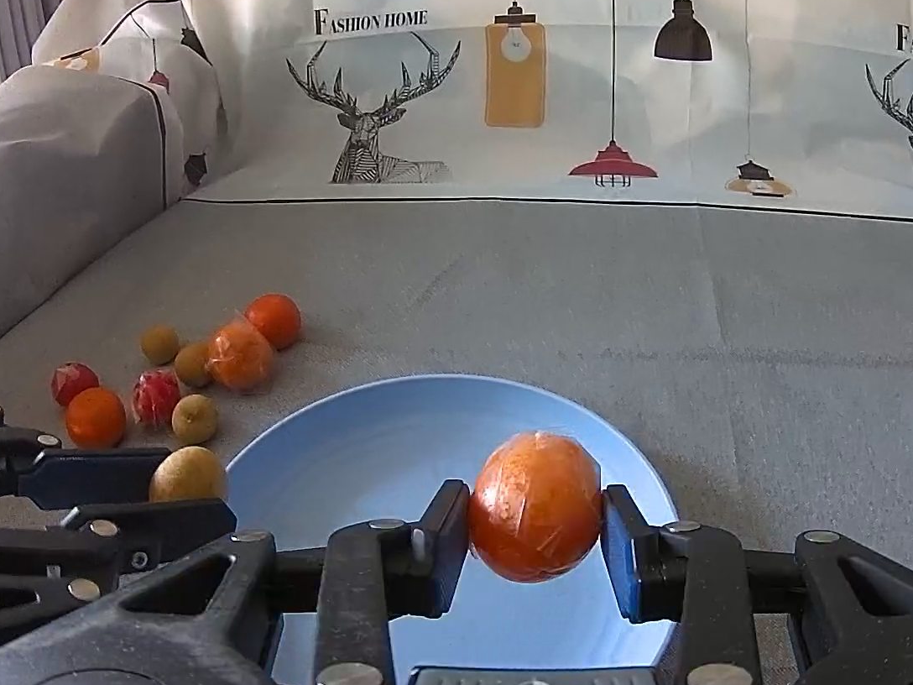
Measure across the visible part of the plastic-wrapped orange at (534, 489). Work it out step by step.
Physical span ~ 3.4 cm
Edges: (534, 432), (534, 582)
Apparent span = 582 - 432 = 150 px
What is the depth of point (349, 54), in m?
0.591
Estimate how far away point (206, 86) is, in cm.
57.2
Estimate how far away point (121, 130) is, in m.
0.429
